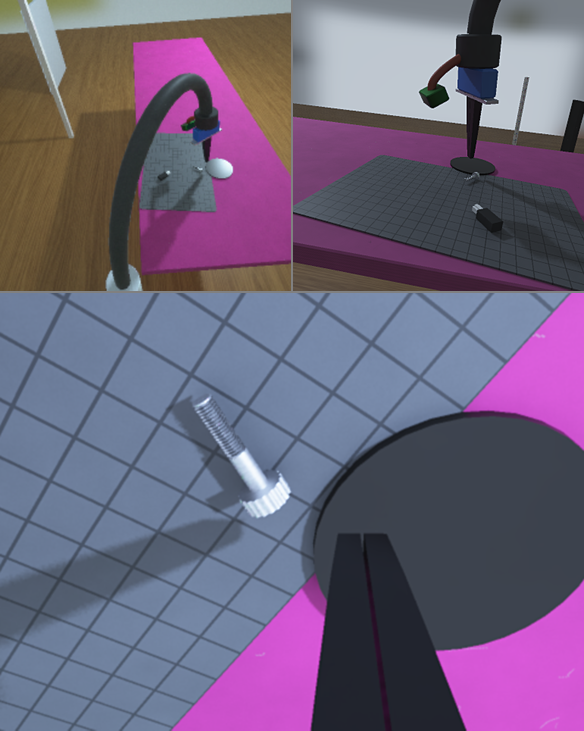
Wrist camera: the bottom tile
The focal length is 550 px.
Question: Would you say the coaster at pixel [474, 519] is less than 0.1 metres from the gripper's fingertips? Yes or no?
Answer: yes

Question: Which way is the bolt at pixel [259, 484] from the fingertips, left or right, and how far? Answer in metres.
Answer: 0.028 metres to the left

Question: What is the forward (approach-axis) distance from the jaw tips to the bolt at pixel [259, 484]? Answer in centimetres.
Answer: 2.3 centimetres

